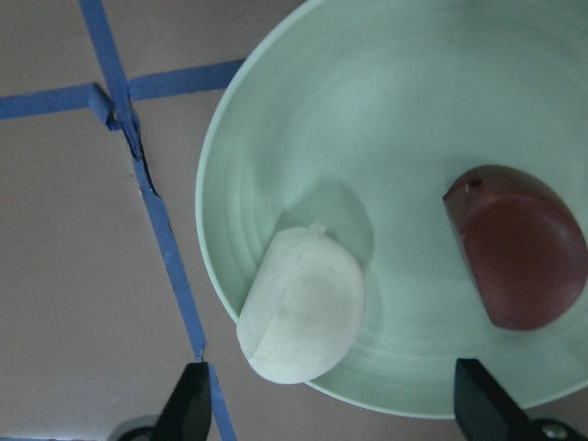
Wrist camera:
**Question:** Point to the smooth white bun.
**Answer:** 303,309

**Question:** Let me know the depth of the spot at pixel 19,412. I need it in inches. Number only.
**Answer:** 11.8

